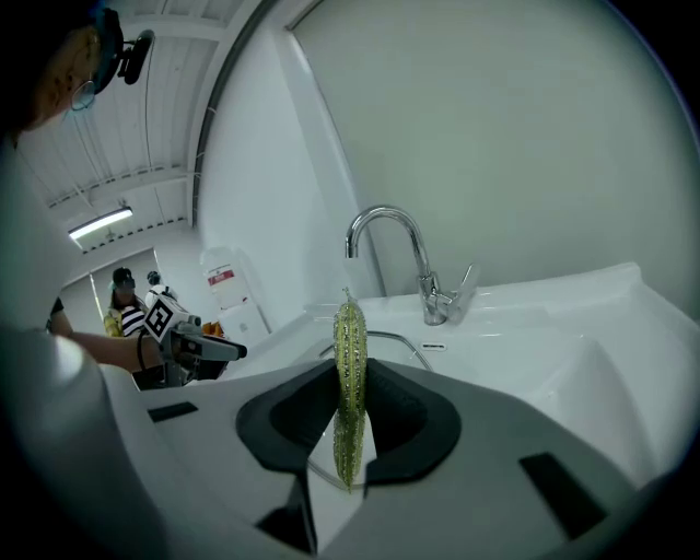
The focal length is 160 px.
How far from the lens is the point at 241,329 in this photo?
3.598 ft

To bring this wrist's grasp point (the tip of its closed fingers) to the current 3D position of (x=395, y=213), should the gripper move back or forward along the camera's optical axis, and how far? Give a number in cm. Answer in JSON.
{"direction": "forward", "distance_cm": 17.3}

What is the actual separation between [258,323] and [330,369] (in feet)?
4.474

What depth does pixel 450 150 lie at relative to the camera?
35.2cm

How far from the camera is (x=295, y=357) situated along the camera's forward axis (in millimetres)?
416

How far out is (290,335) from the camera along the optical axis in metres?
0.545

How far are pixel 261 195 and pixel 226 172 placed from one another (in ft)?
2.211

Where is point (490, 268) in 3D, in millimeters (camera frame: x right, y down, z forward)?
(394, -29, 387)

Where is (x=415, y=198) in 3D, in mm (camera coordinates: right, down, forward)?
(196, -247, 461)

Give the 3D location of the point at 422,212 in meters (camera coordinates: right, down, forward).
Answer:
(0.217, -0.201, 0.461)

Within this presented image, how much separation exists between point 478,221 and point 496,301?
0.752ft

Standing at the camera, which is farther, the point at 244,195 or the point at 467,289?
the point at 244,195

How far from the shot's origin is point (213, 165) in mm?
1125

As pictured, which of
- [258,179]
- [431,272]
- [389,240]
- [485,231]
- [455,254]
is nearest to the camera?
[431,272]

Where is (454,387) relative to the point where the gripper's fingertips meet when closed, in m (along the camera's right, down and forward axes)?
(0.051, -0.007, -0.051)

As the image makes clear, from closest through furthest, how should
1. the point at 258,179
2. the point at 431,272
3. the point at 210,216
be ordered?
the point at 431,272 < the point at 258,179 < the point at 210,216

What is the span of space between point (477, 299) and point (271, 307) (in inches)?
42.75

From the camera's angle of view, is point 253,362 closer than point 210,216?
Yes

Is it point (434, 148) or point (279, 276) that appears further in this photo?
point (279, 276)

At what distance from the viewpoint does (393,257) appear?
56.8 centimetres

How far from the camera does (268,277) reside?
90.0 cm

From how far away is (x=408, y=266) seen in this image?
54.3 cm

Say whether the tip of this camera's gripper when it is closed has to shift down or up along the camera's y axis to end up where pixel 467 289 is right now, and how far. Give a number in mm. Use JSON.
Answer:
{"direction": "up", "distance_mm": 34}

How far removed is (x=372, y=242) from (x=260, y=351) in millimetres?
535

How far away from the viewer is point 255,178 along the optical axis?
701 millimetres

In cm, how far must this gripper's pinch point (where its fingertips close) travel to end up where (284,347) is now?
45.3

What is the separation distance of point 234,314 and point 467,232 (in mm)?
1449
